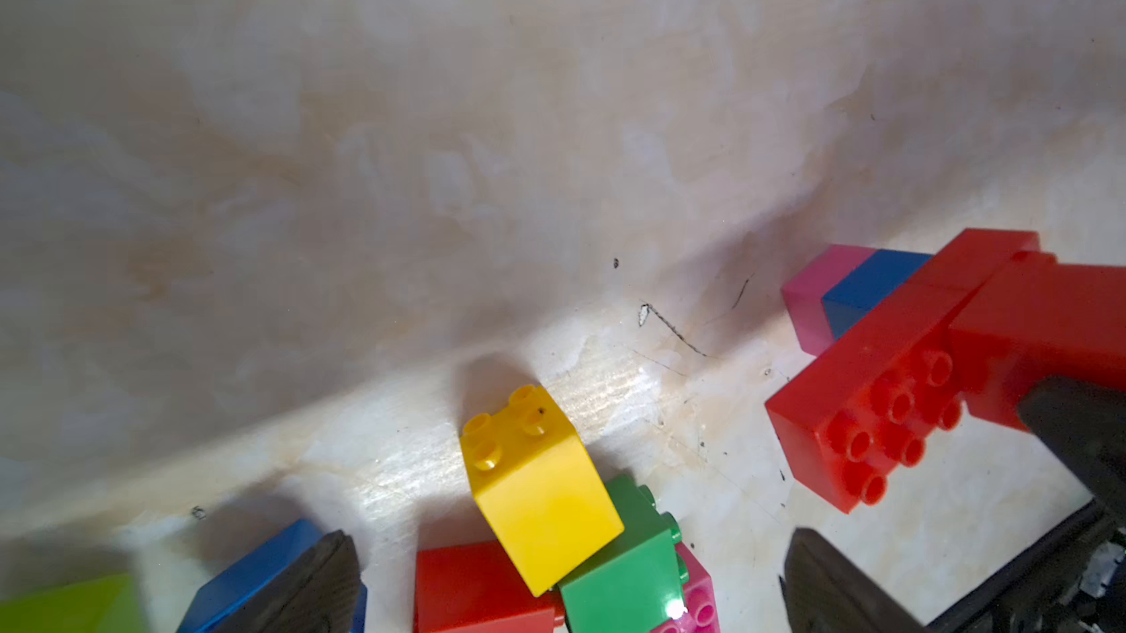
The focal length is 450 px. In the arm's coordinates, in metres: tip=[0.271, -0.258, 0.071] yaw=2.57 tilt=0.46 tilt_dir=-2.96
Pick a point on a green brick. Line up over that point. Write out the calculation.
Green brick: pixel (623, 592)
Going straight down, the gripper lands at: (527, 488)
Offset right in the picture ≈ 0.030 m
Offset up in the picture ≈ -0.039 m
Picture right, in the arm's axes = (cos(yaw), sin(yaw)) = (cos(2.57), sin(2.57)) = (-0.841, 0.541)
Picture up, in the arm's axes = (-sin(yaw), cos(yaw)) = (-0.541, -0.841)
Move = offset right × picture right + offset up × picture up = 0.030 × (-0.841, 0.541) + (-0.039) × (-0.541, -0.841) = (-0.004, 0.049) m
Goal = tip + move = (0.271, -0.258) + (-0.004, 0.049) = (0.267, -0.209) m
Distance to move = √((-0.004)² + 0.049²) = 0.049 m
Lined up to begin with (within 0.02 m)? 0.049 ≥ 0.02, so no
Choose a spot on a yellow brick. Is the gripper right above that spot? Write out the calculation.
Yellow brick: pixel (542, 499)
Going straight down, the gripper lands at: (527, 488)
Offset right in the picture ≈ 0.004 m
Offset up in the picture ≈ -0.003 m
Picture right, in the arm's axes = (cos(yaw), sin(yaw)) = (cos(2.57), sin(2.57)) = (-0.841, 0.541)
Picture up, in the arm's axes = (-sin(yaw), cos(yaw)) = (-0.541, -0.841)
Move = offset right × picture right + offset up × picture up = 0.004 × (-0.841, 0.541) + (-0.003) × (-0.541, -0.841) = (-0.002, 0.005) m
Goal = tip + move = (0.271, -0.258) + (-0.002, 0.005) = (0.269, -0.253) m
Distance to move = √((-0.002)² + 0.005²) = 0.005 m
Lined up (within 0.02 m)? 0.005 < 0.02, so yes
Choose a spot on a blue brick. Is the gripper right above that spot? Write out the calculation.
Blue brick: pixel (883, 273)
Going straight down, the gripper lands at: (527, 488)
Offset right in the picture ≈ 0.132 m
Offset up in the picture ≈ 0.050 m
Picture right, in the arm's axes = (cos(yaw), sin(yaw)) = (cos(2.57), sin(2.57)) = (-0.841, 0.541)
Picture up, in the arm's axes = (-sin(yaw), cos(yaw)) = (-0.541, -0.841)
Move = offset right × picture right + offset up × picture up = 0.132 × (-0.841, 0.541) + 0.050 × (-0.541, -0.841) = (-0.138, 0.029) m
Goal = tip + move = (0.271, -0.258) + (-0.138, 0.029) = (0.133, -0.229) m
Distance to move = √((-0.138)² + 0.029²) = 0.141 m
Lined up (within 0.02 m)? 0.141 ≥ 0.02, so no
